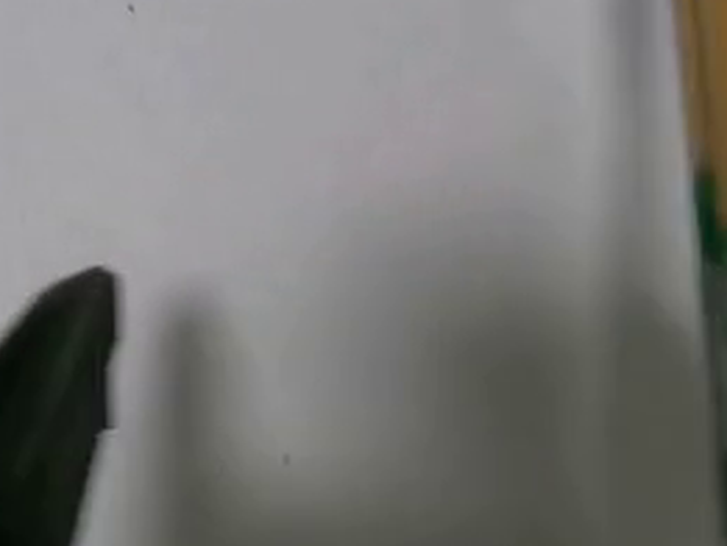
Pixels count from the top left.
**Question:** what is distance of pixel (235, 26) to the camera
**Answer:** 0.175 m

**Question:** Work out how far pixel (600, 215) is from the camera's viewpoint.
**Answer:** 0.177 m

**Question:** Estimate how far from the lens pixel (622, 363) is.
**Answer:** 0.173 m

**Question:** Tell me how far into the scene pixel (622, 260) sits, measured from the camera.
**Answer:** 0.176 m

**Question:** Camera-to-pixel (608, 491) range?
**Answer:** 0.172 m

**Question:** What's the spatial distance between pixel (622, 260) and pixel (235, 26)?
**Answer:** 0.086 m

